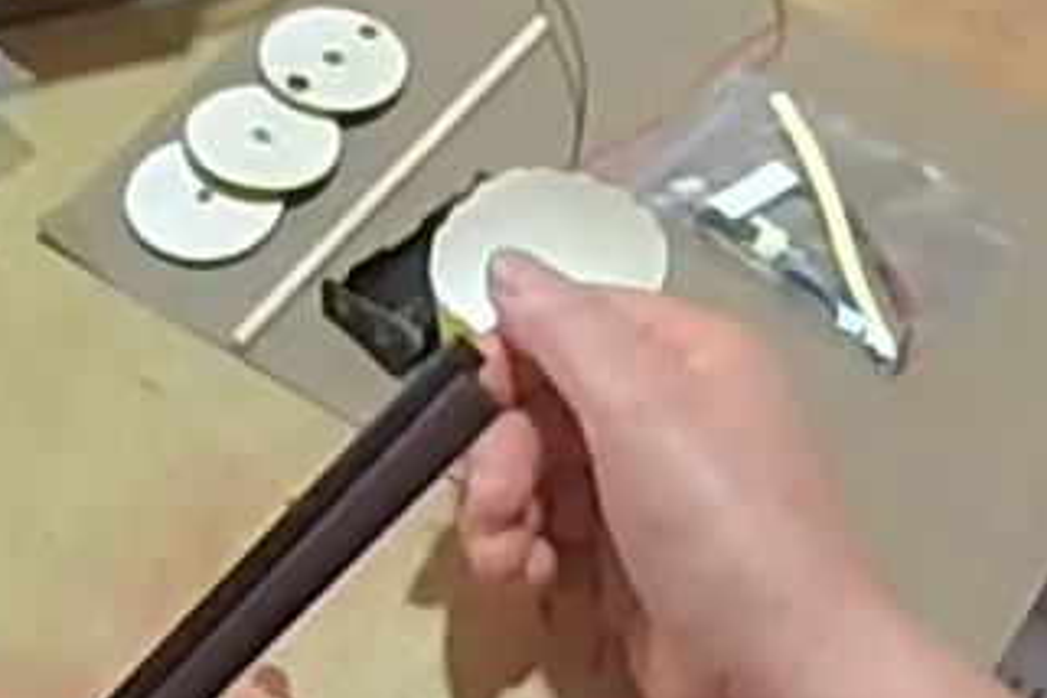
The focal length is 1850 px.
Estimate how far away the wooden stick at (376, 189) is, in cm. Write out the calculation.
Endpoints: (547, 20), (234, 348)
Real size ≈ 13.2 cm
Size in pixels = √((547 − 234)² + (348 − 20)²) = 453 px
Distance = focal length × real size ÷ size in pixels = 1850 × 13.2 ÷ 453 = 53.9 cm
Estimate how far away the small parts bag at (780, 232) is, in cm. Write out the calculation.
Endpoints: (682, 109), (965, 305)
Real size ≈ 9.8 cm
Size in pixels = √((965 − 682)² + (305 − 109)²) = 344 px
Distance = focal length × real size ÷ size in pixels = 1850 × 9.8 ÷ 344 = 52.7 cm
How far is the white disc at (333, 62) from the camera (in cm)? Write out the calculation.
Endpoints: (256, 60), (409, 60)
Real size ≈ 4.6 cm
Size in pixels = 409 − 256 = 153 px
Distance = focal length × real size ÷ size in pixels = 1850 × 4.6 ÷ 153 = 55.6 cm
